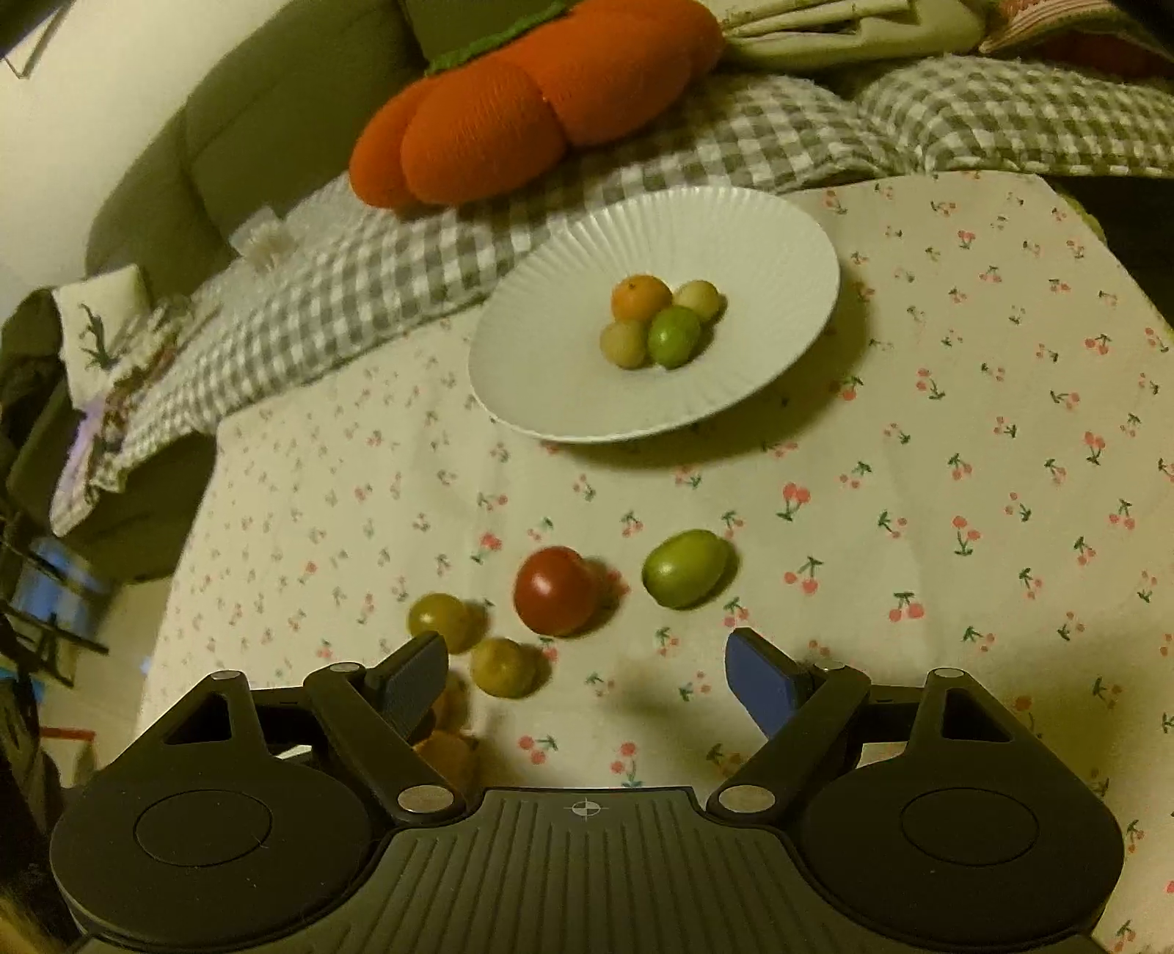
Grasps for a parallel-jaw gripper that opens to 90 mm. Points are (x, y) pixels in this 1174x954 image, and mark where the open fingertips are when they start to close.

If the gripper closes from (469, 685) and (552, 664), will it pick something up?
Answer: Yes

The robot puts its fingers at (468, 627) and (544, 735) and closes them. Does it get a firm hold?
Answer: No

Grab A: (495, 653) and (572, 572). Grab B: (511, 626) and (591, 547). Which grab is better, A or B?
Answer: B

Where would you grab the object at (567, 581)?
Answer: [[514, 561], [641, 611]]

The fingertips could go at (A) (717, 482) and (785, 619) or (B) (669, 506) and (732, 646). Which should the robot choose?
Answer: B

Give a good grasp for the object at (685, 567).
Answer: [[669, 534], [712, 622]]

